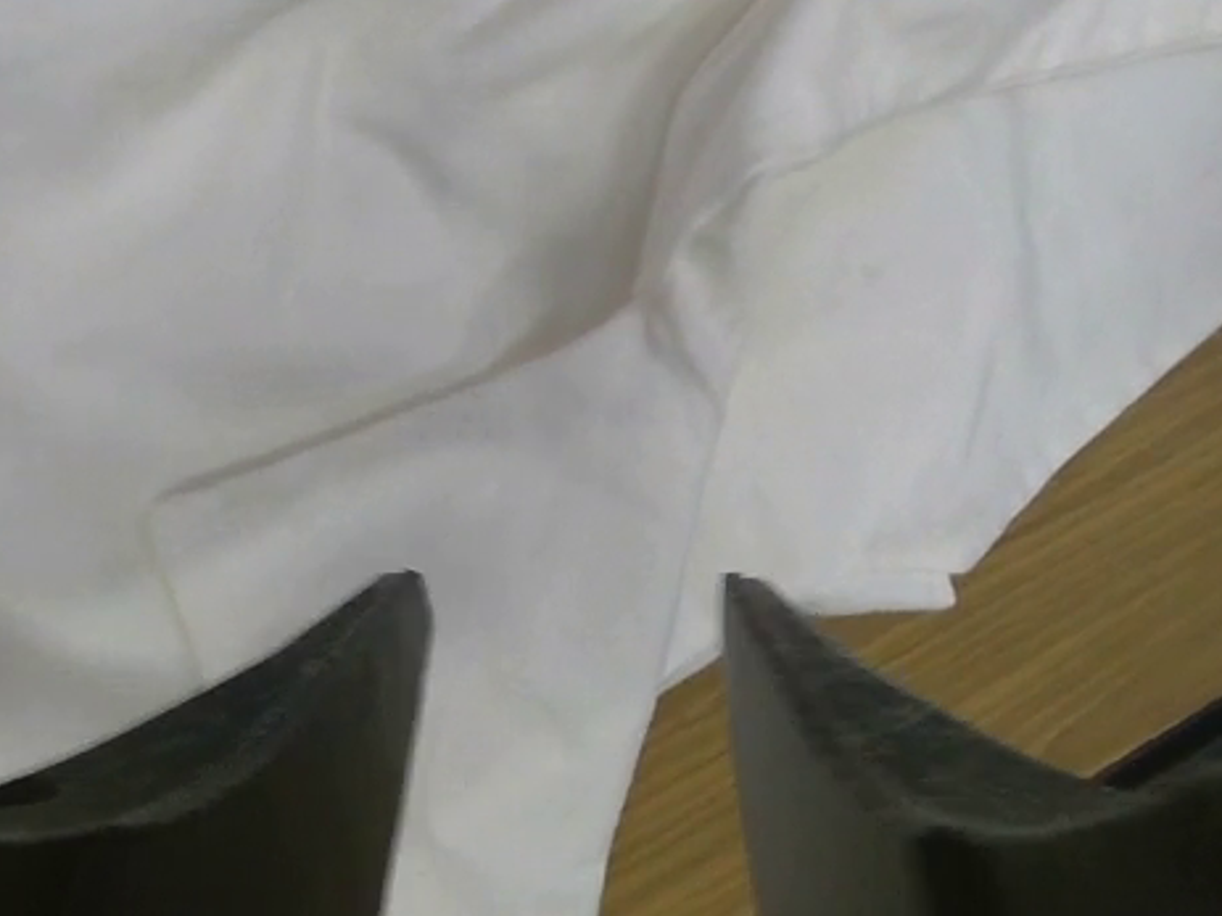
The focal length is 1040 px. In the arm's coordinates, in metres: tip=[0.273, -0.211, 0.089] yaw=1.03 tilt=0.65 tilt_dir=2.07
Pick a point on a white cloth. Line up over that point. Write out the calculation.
White cloth: pixel (571, 228)
Going straight down, the gripper lands at: (475, 472)
Error right in the picture ≈ 0.026 m
Error up in the picture ≈ 0.044 m
Picture right, in the arm's axes = (cos(yaw), sin(yaw)) = (cos(1.03), sin(1.03)) = (0.515, 0.857)
Picture up, in the arm's axes = (-sin(yaw), cos(yaw)) = (-0.857, 0.515)
Move = error right · picture right + error up · picture up = 0.026 · (0.515, 0.857) + 0.044 · (-0.857, 0.515) = (-0.024, 0.045) m
Target = tip + move = (0.273, -0.211) + (-0.024, 0.045) = (0.249, -0.166) m
Distance to move = √((-0.024)² + 0.045²) = 0.051 m
Lined up to begin with (within 0.02 m)? 0.051 ≥ 0.02, so no
